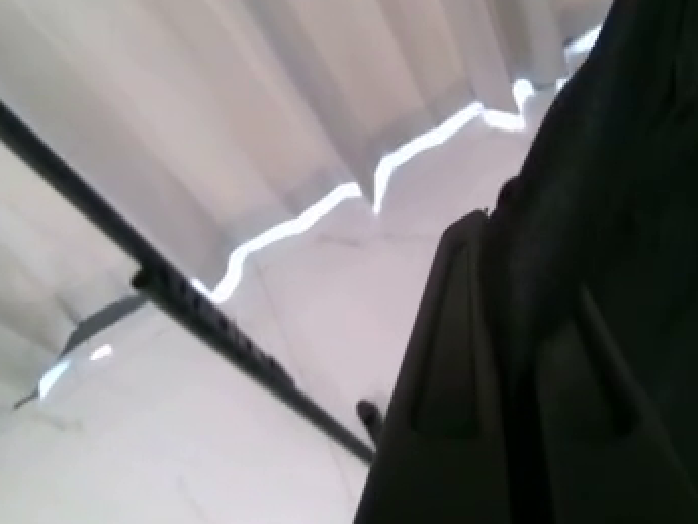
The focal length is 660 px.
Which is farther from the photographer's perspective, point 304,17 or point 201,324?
point 304,17

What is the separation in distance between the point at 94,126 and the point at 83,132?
0.021 meters

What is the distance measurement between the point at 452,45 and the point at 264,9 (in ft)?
1.531

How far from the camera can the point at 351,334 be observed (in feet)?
4.676

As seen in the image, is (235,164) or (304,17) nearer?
(304,17)

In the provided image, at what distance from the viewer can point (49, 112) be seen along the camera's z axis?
4.145 feet

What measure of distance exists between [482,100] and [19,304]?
46.07 inches

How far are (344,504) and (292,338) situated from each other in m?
0.398

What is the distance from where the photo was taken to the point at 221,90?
4.524ft

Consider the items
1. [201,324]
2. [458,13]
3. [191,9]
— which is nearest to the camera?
[201,324]

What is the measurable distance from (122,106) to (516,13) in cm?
86.1

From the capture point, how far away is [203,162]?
149.4 cm

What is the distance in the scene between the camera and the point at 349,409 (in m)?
1.328

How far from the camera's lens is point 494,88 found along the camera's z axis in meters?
1.551

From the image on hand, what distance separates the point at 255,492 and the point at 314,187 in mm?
723

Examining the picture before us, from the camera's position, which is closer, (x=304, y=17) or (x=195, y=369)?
(x=304, y=17)

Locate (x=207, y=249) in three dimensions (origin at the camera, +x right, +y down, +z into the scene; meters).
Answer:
(-0.325, -0.029, 1.616)

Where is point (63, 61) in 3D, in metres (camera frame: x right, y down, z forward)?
(-0.495, -0.353, 1.227)

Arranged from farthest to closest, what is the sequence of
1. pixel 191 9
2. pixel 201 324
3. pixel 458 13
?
pixel 458 13 → pixel 191 9 → pixel 201 324

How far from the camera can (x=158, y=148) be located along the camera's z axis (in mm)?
1425

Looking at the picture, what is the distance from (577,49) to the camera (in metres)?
1.603

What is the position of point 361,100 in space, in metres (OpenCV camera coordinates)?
(0.034, -0.374, 1.531)

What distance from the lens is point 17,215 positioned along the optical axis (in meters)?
1.433
